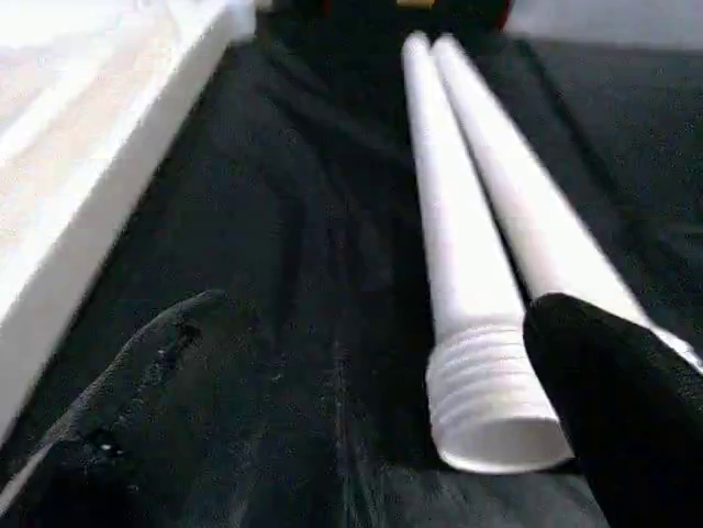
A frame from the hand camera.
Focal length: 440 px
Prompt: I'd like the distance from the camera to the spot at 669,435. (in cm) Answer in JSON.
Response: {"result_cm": 5.5}

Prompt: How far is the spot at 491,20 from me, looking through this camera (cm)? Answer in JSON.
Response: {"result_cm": 58.7}

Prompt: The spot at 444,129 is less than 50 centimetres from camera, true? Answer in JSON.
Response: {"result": true}

